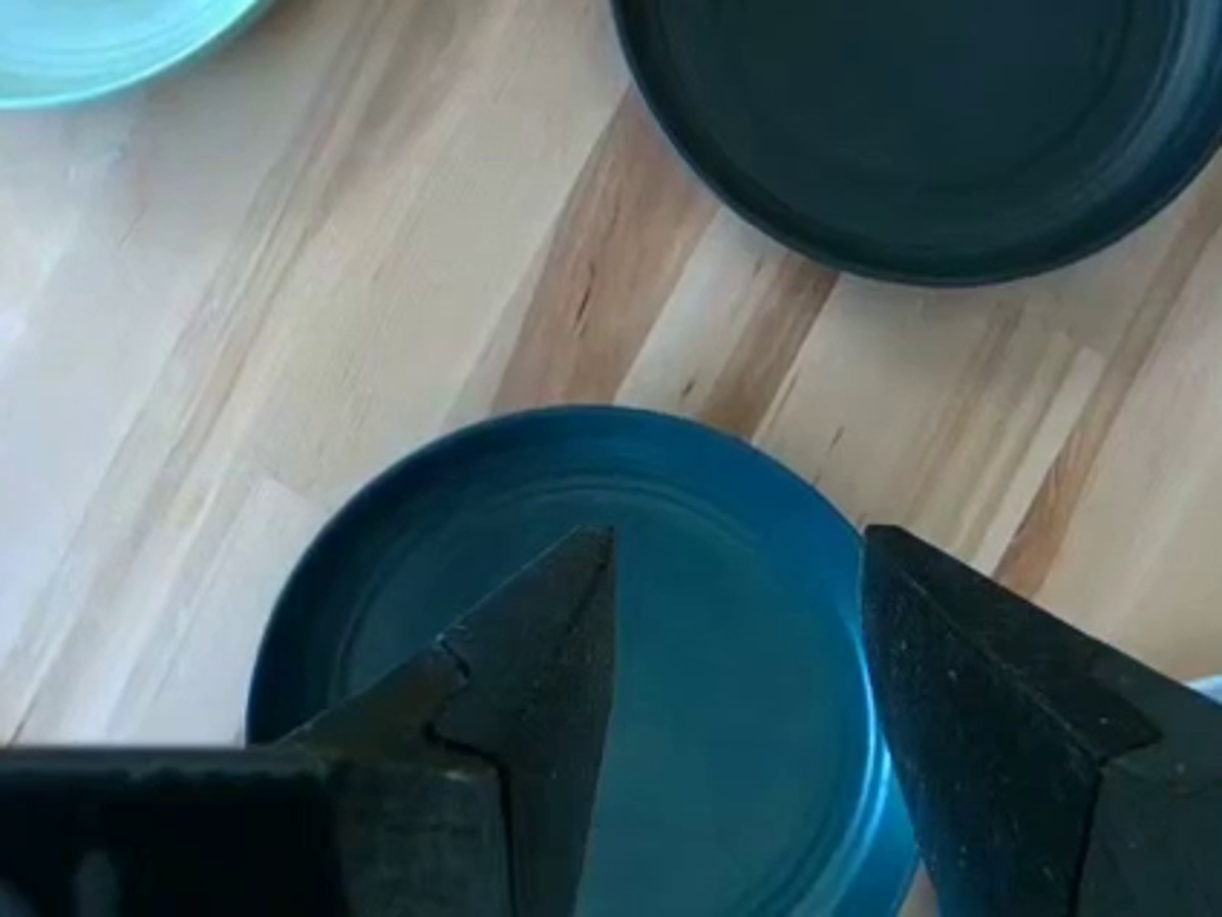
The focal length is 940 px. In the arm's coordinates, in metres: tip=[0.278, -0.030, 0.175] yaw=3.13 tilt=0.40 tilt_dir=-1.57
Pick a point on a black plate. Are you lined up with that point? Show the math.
Black plate: pixel (943, 56)
Going straight down, the gripper lands at: (705, 497)
Offset right in the image ≈ 0.075 m
Offset up in the image ≈ 0.138 m
Image right, in the arm's axes = (cos(yaw), sin(yaw)) = (cos(3.13), sin(3.13)) = (-1.000, 0.012)
Image up, in the arm's axes = (-sin(yaw), cos(yaw)) = (-0.012, -1.000)
Move = offset right × image right + offset up × image up = 0.075 × (-1.000, 0.012) + 0.138 × (-0.012, -1.000) = (-0.077, -0.137) m
Goal = tip + move = (0.278, -0.030) + (-0.077, -0.137) = (0.201, -0.167) m
Length of the move = √((-0.077)² + (-0.137)²) = 0.157 m
Lined up (within 0.02 m)? 0.157 ≥ 0.02, so no
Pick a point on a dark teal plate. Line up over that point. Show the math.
Dark teal plate: pixel (753, 820)
Going straight down, the gripper lands at: (705, 497)
Offset right in the image ≈ 0.014 m
Offset up in the image ≈ -0.100 m
Image right, in the arm's axes = (cos(yaw), sin(yaw)) = (cos(3.13), sin(3.13)) = (-1.000, 0.012)
Image up, in the arm's axes = (-sin(yaw), cos(yaw)) = (-0.012, -1.000)
Move = offset right × image right + offset up × image up = 0.014 × (-1.000, 0.012) + (-0.100) × (-0.012, -1.000) = (-0.013, 0.100) m
Goal = tip + move = (0.278, -0.030) + (-0.013, 0.100) = (0.265, 0.070) m
Length of the move = √((-0.013)² + 0.100²) = 0.101 m
Already lined up (within 0.02 m)? 0.101 ≥ 0.02, so no
